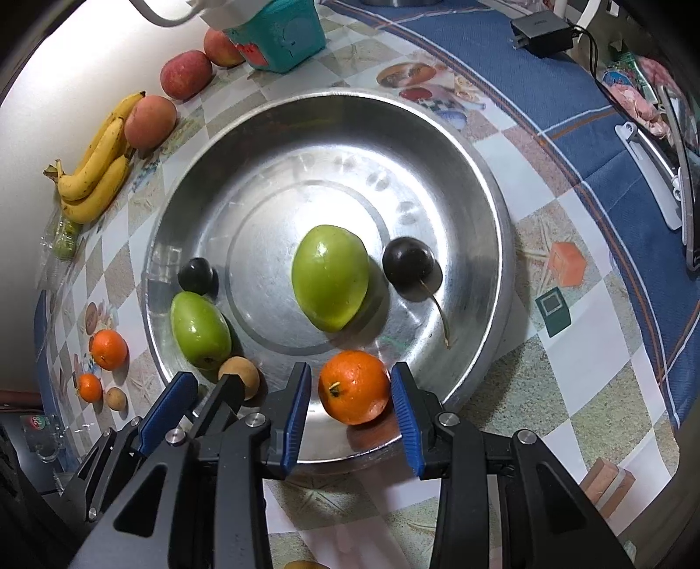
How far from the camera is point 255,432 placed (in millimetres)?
72

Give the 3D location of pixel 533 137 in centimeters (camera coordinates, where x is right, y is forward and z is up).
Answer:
(13.6, 13.5, 12.0)

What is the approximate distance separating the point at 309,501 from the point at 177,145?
35.5cm

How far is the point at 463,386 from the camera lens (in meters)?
0.103

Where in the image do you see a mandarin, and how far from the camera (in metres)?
[353,387], 0.103 metres

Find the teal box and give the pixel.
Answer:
(279, 35)

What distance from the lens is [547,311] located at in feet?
0.408

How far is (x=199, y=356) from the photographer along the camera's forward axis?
14.0cm

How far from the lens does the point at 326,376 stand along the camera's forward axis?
0.109m

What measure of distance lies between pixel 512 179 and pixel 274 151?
0.168 meters

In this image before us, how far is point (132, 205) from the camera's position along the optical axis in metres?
0.220

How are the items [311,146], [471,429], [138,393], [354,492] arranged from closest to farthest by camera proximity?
[471,429], [354,492], [311,146], [138,393]

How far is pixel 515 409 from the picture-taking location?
0.123 m

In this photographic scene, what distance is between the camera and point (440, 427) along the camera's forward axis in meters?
0.073

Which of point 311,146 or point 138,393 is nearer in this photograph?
point 311,146

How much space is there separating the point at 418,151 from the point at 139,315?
26.6 centimetres

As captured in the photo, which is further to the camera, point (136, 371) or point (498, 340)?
point (136, 371)

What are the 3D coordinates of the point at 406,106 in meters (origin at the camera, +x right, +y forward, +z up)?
(0.034, 0.125, 0.115)

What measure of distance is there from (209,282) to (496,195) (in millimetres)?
181
